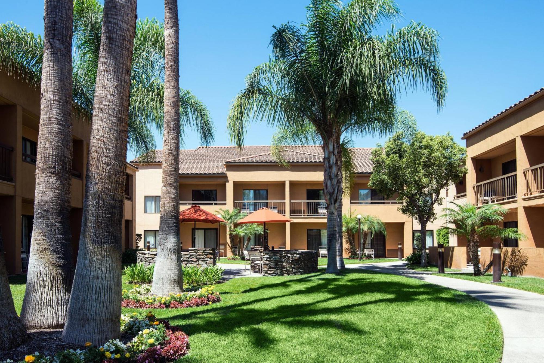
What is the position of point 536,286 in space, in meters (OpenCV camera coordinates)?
(7.28, 2.88, 12.55)

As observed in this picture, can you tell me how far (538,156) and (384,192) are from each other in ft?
21.5

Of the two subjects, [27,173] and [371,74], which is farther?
[27,173]

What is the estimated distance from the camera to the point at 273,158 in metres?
33.7

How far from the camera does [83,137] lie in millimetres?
20328

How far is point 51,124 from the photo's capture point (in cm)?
766

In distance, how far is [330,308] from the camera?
31.0ft

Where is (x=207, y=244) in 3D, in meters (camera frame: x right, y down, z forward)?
(-4.97, 4.90, 35.44)

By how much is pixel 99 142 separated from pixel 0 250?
1868 mm

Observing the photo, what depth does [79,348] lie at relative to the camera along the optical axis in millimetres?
5828

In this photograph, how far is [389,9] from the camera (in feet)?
48.6

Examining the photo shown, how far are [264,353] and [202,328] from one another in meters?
1.83

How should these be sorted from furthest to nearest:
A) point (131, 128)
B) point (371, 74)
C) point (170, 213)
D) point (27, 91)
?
1. point (131, 128)
2. point (27, 91)
3. point (371, 74)
4. point (170, 213)

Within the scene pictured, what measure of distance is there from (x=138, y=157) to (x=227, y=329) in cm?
1685

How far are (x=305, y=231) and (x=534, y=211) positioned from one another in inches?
728

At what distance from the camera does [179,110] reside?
11.9 meters

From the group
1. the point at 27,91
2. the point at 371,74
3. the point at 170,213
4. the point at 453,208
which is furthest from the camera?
the point at 453,208

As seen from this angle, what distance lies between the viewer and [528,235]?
18.1m

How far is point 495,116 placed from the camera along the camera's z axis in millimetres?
20312

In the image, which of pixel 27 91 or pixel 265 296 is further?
pixel 27 91

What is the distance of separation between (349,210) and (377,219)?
2452 mm

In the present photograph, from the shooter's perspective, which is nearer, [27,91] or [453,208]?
[27,91]

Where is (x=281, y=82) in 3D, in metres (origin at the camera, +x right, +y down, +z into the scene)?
(0.36, -3.56, 16.50)
